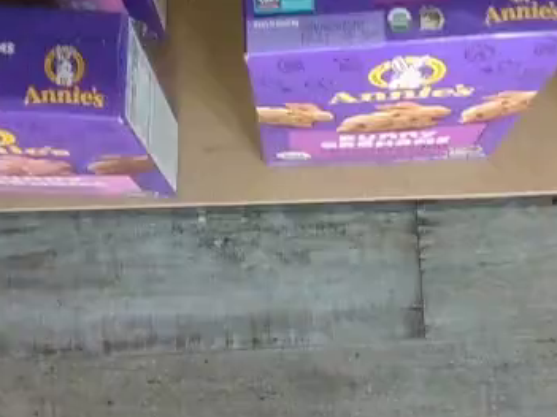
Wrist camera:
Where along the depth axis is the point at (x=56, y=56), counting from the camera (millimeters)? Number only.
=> 395
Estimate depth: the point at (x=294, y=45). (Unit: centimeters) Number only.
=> 39.7
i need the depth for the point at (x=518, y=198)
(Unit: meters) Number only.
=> 0.657
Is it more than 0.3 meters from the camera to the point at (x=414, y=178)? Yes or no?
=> Yes
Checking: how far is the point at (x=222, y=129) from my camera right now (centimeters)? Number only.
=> 59.8
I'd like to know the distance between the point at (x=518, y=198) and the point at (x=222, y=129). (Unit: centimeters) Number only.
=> 21.2
